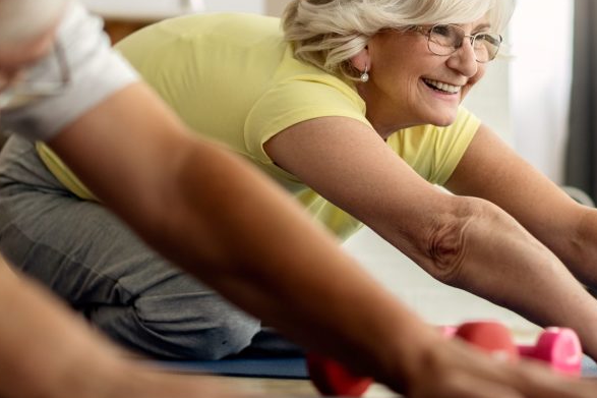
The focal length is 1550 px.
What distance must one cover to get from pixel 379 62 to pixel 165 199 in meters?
0.97

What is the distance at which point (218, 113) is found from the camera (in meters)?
2.19

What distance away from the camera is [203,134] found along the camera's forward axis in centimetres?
223

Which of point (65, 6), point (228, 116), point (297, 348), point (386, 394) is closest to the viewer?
point (65, 6)

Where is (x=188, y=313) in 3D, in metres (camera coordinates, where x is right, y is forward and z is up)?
(-0.16, 2.32, -0.17)

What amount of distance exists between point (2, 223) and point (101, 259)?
190 mm

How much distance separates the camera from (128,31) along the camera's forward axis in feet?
18.6

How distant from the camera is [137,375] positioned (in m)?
0.99

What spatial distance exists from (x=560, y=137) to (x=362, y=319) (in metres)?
4.21

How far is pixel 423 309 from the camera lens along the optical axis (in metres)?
4.43

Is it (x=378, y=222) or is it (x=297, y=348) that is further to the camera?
(x=297, y=348)

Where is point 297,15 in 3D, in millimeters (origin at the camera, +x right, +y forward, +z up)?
(-2, 2245, 266)

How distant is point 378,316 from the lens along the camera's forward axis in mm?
1194

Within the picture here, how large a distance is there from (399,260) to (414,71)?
2.20 meters

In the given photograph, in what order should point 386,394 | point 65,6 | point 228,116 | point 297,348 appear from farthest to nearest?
point 297,348, point 228,116, point 386,394, point 65,6

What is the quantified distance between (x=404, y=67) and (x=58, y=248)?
0.59 metres

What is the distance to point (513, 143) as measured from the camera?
509 cm

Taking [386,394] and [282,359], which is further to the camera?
[282,359]

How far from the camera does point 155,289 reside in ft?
7.62

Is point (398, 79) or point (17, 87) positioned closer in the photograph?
point (17, 87)

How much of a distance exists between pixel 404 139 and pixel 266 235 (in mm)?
1203

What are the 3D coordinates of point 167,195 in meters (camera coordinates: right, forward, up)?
(-0.11, 1.31, 0.00)

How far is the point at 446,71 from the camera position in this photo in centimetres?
224
